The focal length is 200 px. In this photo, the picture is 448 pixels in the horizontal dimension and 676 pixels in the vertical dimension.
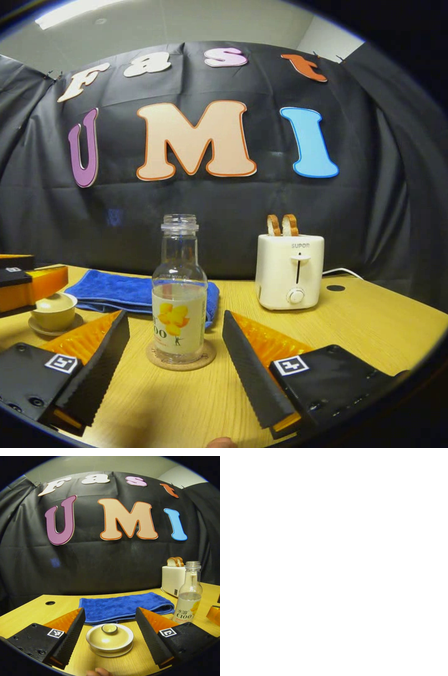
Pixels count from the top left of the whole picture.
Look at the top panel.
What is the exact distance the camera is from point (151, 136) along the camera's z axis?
1.918 ft

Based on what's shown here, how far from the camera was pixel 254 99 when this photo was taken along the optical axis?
0.593 m

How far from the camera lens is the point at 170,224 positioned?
195 millimetres

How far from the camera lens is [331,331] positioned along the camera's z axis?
256 mm

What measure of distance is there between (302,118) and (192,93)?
1.366 feet

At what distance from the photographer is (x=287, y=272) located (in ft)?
1.196

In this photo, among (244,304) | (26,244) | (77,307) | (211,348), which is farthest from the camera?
(26,244)

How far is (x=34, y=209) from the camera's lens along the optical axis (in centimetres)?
51.4

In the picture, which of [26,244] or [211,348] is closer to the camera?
[211,348]

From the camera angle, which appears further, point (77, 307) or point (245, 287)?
point (245, 287)

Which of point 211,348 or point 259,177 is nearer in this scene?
point 211,348

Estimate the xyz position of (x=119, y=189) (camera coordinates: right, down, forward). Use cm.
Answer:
(-35.0, -13.8, 59.7)

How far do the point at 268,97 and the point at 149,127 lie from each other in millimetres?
469

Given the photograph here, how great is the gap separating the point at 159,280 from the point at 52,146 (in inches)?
36.12

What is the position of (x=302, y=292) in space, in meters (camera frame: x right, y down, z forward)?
(0.159, 0.147, 0.346)

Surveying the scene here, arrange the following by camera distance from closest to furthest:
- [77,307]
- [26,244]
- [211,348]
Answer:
[211,348], [77,307], [26,244]

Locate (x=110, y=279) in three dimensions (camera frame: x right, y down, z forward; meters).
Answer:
(-0.286, 0.165, 0.430)

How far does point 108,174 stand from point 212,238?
44.3 cm

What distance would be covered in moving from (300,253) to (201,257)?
34.4 centimetres

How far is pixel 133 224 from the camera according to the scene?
0.605 metres

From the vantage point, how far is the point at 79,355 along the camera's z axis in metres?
0.058

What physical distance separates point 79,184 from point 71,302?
1.829 ft

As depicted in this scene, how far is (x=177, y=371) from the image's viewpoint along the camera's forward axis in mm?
172
